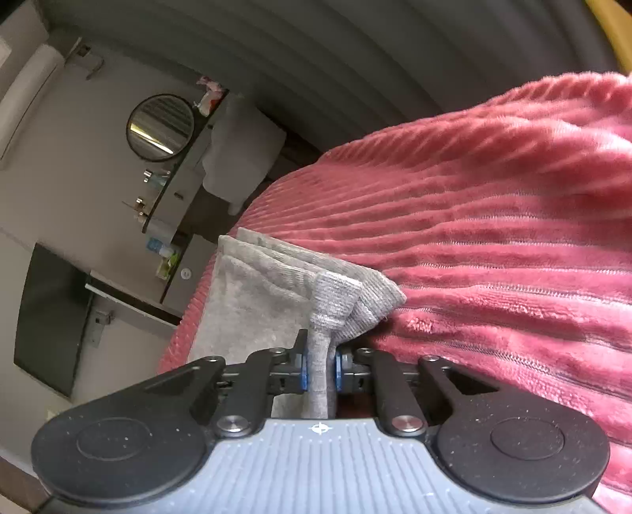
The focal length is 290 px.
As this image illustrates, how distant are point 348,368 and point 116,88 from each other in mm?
2207

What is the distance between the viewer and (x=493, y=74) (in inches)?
22.21

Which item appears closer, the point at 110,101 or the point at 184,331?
the point at 184,331

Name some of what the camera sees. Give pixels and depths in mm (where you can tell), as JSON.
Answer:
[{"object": "round mirror", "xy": [160, 128]}, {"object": "ribbed cuffs", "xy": [348, 305], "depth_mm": 118}, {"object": "bedspread", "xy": [494, 238], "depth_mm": 121}]

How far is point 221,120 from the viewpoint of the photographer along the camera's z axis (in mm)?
1147

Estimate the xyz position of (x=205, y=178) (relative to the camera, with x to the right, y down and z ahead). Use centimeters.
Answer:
(-50.9, -36.2, 125.4)

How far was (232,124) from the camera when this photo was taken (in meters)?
1.176

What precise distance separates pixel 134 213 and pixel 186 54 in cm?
100.3

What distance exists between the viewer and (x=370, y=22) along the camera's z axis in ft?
2.098

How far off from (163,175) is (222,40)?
84.5cm

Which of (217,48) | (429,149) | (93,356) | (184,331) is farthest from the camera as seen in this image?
(93,356)

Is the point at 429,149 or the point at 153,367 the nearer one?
the point at 429,149

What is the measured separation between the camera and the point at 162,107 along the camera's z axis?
154.5 centimetres

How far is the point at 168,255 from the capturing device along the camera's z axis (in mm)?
1628

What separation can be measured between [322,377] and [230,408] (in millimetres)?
58

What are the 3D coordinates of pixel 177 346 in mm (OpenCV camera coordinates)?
(-292, 186, 549)

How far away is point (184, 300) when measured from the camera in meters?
1.466

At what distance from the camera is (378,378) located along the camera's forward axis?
7.7 cm
